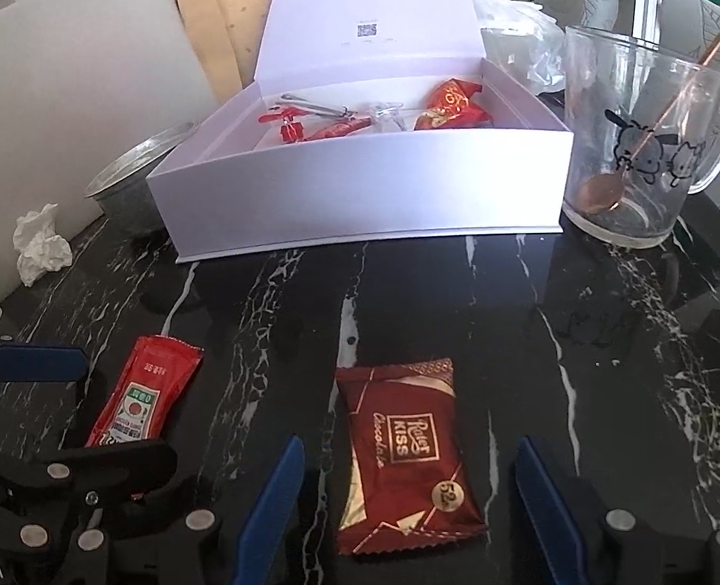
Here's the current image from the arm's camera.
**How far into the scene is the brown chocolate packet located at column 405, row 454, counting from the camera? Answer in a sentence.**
In camera coordinates, the brown chocolate packet located at column 405, row 454 has a depth of 11.5 cm.

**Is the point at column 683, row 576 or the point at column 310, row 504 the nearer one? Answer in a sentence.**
Between the point at column 310, row 504 and the point at column 683, row 576, the nearer to the camera turns out to be the point at column 683, row 576.

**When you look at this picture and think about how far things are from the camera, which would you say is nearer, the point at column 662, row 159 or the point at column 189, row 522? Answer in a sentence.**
Measured from the camera, the closer of the point at column 662, row 159 and the point at column 189, row 522 is the point at column 189, row 522.

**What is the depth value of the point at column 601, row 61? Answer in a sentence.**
The point at column 601, row 61 sits 13.0 cm from the camera.

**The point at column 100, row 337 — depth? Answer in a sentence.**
The distance from the camera to the point at column 100, row 337 is 19.3 cm.

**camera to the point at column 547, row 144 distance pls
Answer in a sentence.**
Relative to the camera, the point at column 547, row 144 sits at a depth of 16.8 cm.

